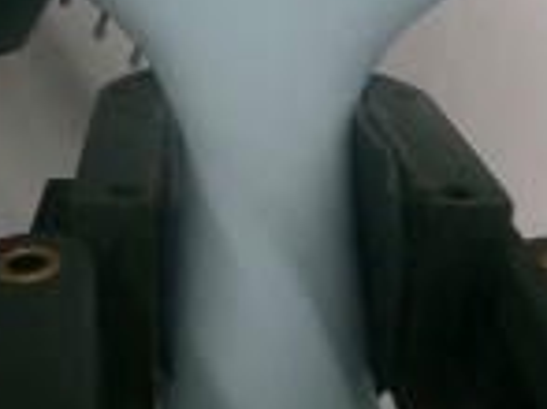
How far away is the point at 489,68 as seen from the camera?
20.8cm

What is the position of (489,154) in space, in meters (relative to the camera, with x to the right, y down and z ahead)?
(0.051, -0.012, 0.197)

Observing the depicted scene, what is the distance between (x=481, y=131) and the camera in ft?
0.656

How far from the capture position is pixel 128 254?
2.97 inches

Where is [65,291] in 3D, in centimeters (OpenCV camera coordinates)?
(-1.7, 0.7, 6.7)

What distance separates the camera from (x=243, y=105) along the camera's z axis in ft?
0.273

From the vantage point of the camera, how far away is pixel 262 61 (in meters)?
0.083

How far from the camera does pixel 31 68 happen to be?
19.4 cm

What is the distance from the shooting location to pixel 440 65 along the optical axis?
20.7 cm

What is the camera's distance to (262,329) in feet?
0.273

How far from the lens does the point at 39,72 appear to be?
0.638 ft
